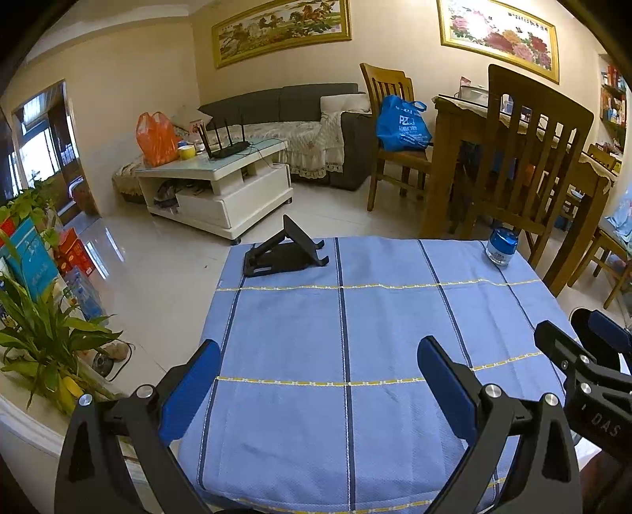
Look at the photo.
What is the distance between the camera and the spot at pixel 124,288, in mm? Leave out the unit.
1081
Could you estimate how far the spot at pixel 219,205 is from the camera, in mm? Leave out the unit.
1134
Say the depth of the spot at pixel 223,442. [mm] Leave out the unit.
208
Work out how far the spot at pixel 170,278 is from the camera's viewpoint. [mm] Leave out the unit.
1106
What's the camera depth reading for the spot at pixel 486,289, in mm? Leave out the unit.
350
